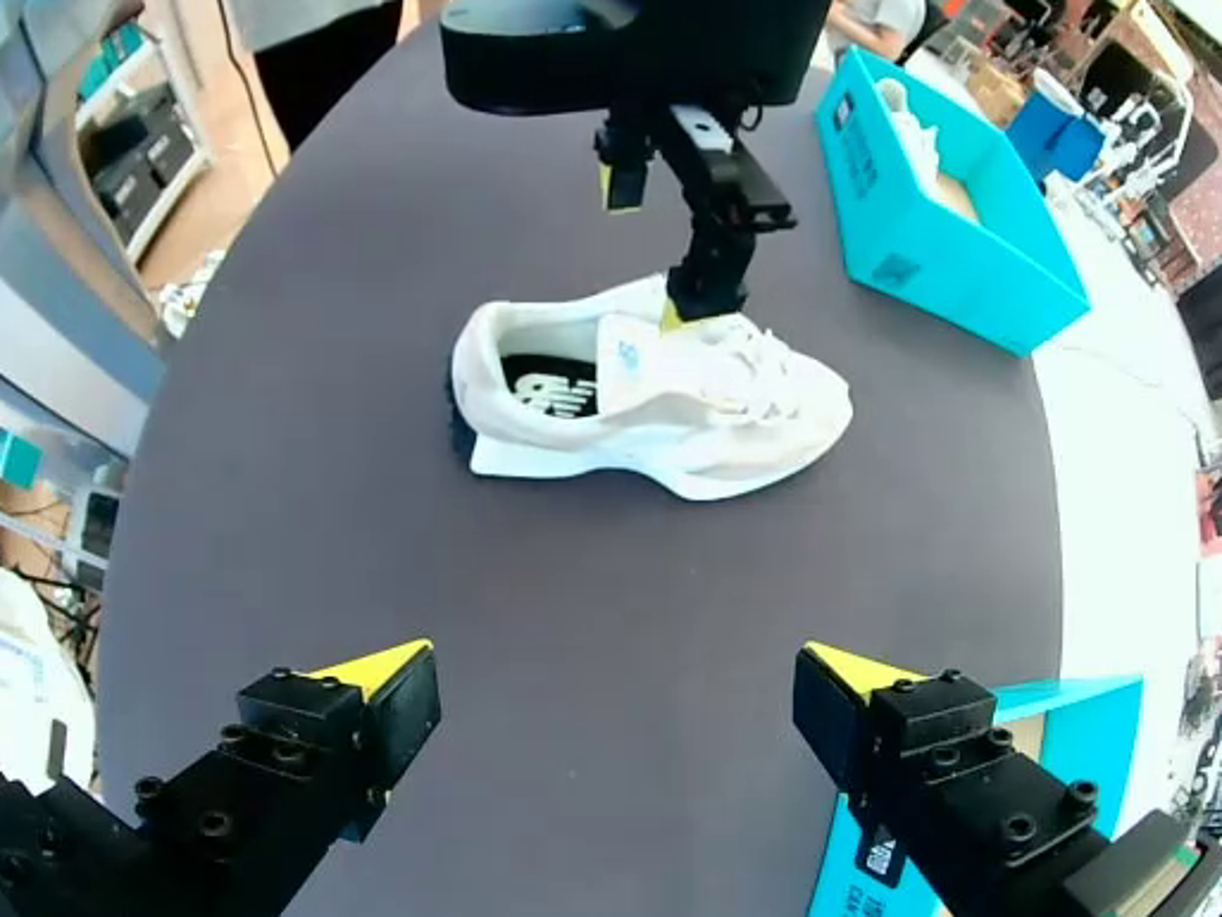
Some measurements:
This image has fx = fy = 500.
Do you think the white shoe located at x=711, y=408 is too wide for the gripper fingers if they open to 0.25 m?
No
Relative to the white shoe located at x=711, y=408, how far left/right, up/down and forward/back is the white logo located at x=546, y=394, using the camera's directions? In m, please. No need to be exact. Positive means left and up and forward.
+0.10, +0.01, +0.04
